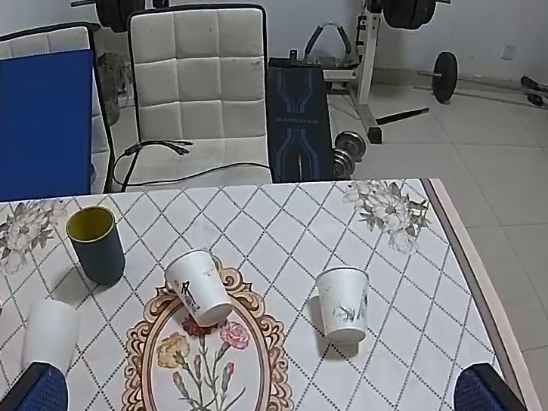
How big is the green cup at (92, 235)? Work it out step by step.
Physical size ≈ 12.5 cm
Endpoints: (85, 206), (106, 287)
Apparent size = √((106 - 85)² + (287 - 206)²) = 84 px
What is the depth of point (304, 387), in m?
0.57
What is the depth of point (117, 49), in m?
2.12
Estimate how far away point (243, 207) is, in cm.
79.4
